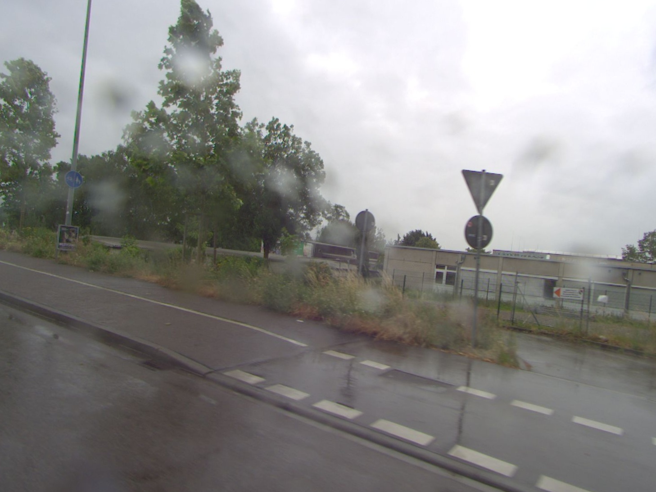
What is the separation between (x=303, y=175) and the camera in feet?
152

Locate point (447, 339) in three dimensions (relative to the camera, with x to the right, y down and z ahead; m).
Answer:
(2.24, 1.69, 8.17)

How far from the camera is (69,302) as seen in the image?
8661 mm

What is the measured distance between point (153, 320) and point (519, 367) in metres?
6.23

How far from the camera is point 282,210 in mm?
47136

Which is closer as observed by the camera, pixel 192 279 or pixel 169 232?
pixel 192 279

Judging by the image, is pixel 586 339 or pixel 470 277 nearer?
pixel 586 339

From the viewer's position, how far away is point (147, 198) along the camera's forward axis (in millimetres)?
61099

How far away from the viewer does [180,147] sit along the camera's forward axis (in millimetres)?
13400

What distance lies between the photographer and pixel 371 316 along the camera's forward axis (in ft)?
29.0

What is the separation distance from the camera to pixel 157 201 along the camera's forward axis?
58.9 meters

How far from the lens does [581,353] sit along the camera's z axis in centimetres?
1377

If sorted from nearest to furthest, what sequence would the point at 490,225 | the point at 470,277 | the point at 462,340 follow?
the point at 490,225, the point at 462,340, the point at 470,277

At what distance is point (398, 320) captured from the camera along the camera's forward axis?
864 centimetres

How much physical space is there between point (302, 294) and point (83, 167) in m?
63.5

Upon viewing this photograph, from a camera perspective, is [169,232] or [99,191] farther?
[169,232]

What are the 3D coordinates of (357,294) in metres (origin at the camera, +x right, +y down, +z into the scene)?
(0.62, 0.97, 9.14)

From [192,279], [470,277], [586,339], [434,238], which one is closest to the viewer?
[192,279]

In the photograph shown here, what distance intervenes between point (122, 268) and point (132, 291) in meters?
3.57

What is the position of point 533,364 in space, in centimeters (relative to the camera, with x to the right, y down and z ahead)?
(373, 208, 782)

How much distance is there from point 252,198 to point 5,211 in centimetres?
4628

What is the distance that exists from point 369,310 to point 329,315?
2.84ft

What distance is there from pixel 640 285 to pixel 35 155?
39.4 metres
